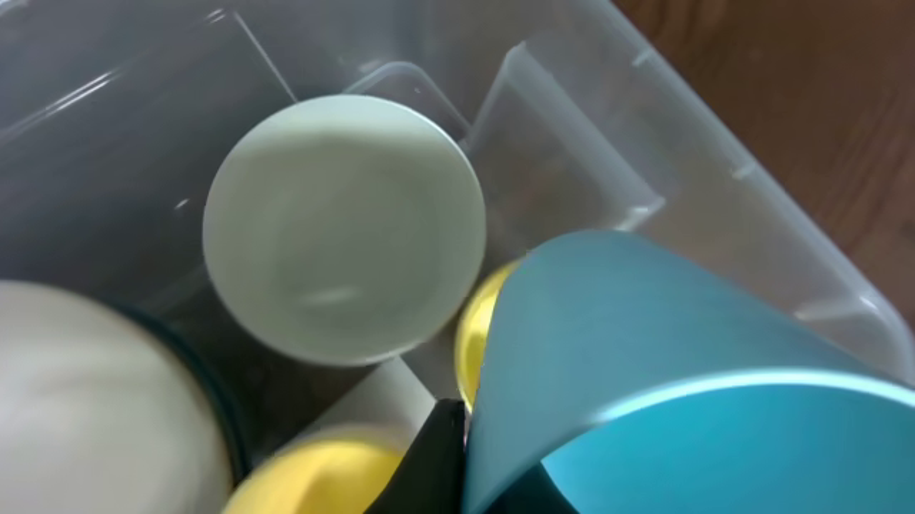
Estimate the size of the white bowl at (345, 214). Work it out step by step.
True span ≈ 11.7 cm
Opposite edges: (203, 230), (483, 230)
Apparent span = 483 − 203 = 280 px
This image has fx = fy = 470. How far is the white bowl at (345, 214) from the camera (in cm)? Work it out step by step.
Distance from the camera = focal length × true span / apparent span = 470 × 11.7 / 280 = 19.6 cm
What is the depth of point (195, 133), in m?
0.271
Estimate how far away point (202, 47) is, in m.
0.282
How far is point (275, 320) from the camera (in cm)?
19.0
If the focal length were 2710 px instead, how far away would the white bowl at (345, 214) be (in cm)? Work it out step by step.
Distance from the camera = focal length × true span / apparent span = 2710 × 11.7 / 280 = 113.2 cm
